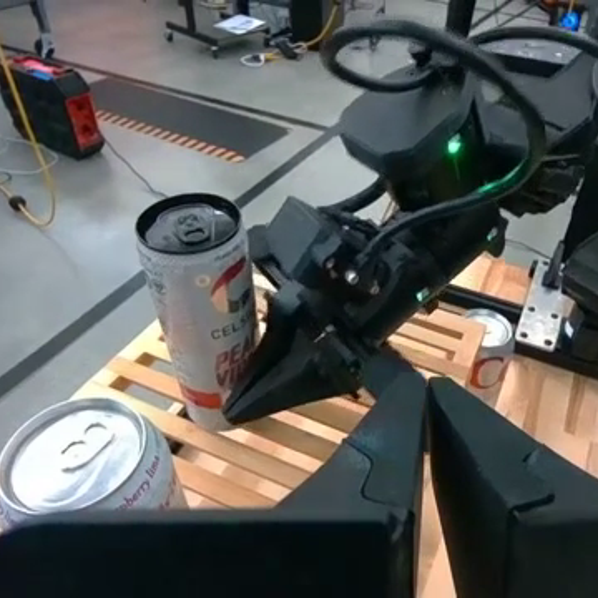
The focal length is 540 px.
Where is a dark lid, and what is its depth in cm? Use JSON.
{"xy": [190, 223], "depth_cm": 29.0}
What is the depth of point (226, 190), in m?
2.60
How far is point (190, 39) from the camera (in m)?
4.24
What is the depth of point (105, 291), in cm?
200.2
